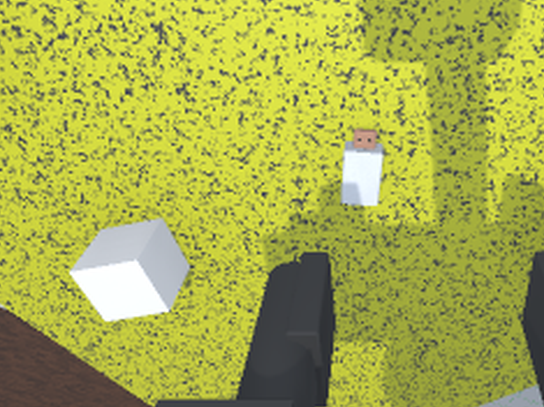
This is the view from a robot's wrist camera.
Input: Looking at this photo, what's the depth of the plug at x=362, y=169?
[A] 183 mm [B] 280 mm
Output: [A]
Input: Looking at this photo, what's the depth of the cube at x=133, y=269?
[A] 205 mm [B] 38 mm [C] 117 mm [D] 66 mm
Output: [A]
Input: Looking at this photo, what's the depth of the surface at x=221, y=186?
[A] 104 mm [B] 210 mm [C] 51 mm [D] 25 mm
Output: [B]
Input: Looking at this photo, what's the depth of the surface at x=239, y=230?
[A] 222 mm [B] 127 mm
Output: [A]
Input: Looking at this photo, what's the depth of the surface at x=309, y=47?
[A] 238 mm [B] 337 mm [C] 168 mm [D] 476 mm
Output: [C]
